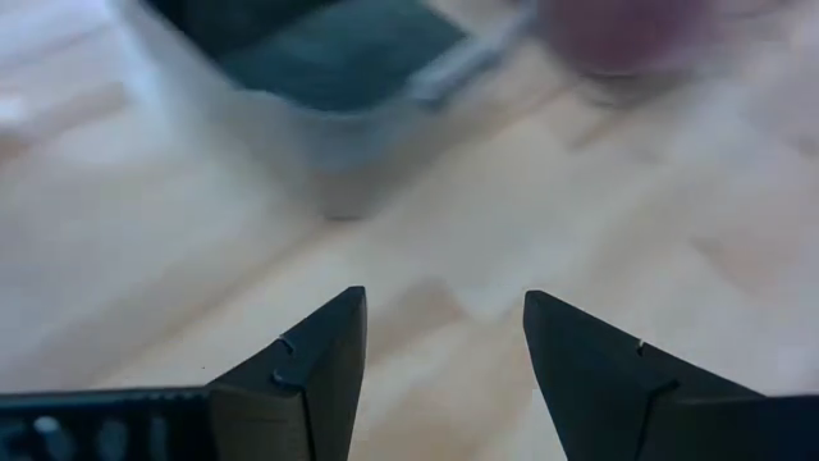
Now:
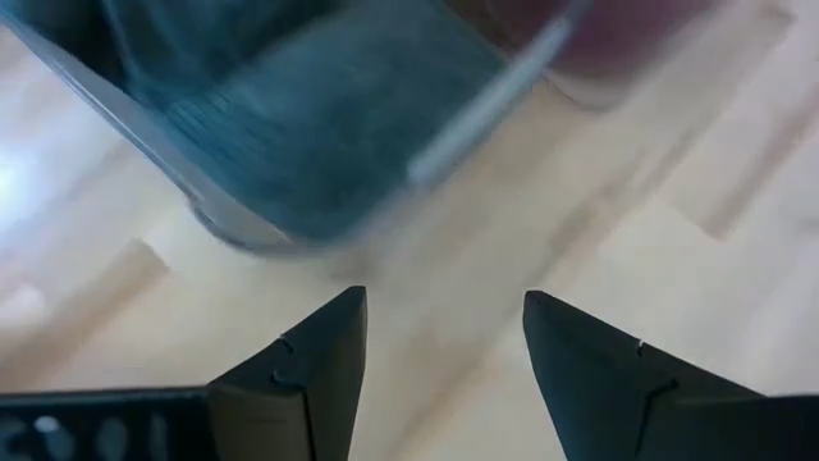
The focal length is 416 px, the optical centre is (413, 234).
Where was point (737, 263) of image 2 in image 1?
[580, 171]
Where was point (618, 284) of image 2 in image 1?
[486, 169]
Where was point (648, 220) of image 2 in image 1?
[517, 132]
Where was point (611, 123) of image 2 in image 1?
[503, 66]
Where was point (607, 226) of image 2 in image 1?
[485, 129]
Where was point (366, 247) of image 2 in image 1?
[294, 111]
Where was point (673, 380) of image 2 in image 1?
on the gripper
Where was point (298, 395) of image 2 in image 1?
on the gripper
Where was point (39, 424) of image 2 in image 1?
on the gripper
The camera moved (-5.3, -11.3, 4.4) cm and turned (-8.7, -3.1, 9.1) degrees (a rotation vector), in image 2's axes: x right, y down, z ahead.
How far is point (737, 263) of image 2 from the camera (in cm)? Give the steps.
Match in image 1: (580, 171)
Lens distortion: small
Without the rotation = (580, 171) rotated by (8.7, 3.1, -9.1) degrees = (596, 73)
Parallax in y = 73 - 263 = -190 px
Pixels from centre = 73 - 234 = -161 px
Depth = (focal length × move down - pixels from centre × move ahead) / parallax = (416 × (-11.3) - (-161) × 4.4) / (-190) = (-4700.8 - (-708.4)) / (-190) = -3992.4 / (-190) = 21.0 cm
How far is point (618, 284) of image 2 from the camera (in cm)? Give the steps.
Match in image 1: (486, 169)
Lens distortion: small
Without the rotation = (486, 169) rotated by (8.7, 3.1, -9.1) degrees = (496, 88)
Parallax in y = 88 - 284 = -196 px
Pixels from centre = 88 - 234 = -146 px
Depth = (focal length × move down - pixels from centre × move ahead) / parallax = (416 × (-11.3) - (-146) × 4.4) / (-196) = (-4700.8 - (-642.4)) / (-196) = -4058.4 / (-196) = 20.7 cm
